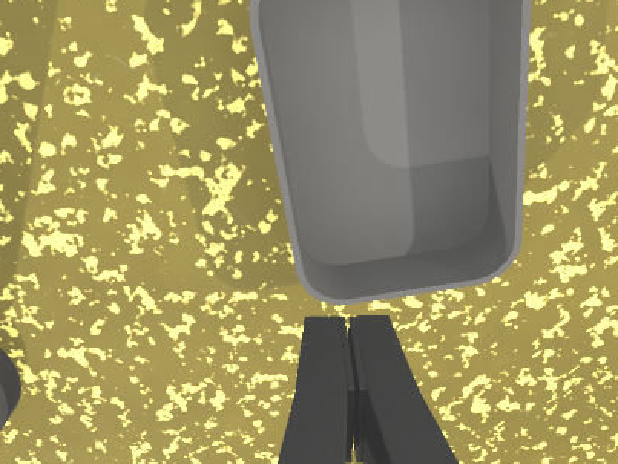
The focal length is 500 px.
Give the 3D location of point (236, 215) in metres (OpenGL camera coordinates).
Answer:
(-0.039, 0.009, -0.270)

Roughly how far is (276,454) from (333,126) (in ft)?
0.775

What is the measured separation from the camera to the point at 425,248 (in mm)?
281

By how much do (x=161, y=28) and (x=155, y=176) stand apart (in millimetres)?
73

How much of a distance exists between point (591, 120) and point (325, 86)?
0.139 m

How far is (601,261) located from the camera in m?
0.293

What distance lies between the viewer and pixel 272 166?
0.259m

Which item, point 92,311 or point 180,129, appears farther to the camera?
point 92,311

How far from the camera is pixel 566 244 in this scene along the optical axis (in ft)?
0.942

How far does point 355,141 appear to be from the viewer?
0.827 ft

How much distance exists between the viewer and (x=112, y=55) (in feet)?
0.762

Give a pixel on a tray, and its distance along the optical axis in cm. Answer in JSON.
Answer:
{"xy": [397, 107], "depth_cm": 24.5}

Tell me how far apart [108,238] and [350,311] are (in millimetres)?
145

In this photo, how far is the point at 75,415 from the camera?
0.329 m

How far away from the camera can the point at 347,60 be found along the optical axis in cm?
23.4

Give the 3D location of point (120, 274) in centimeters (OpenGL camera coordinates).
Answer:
(-10.7, -2.4, -28.4)
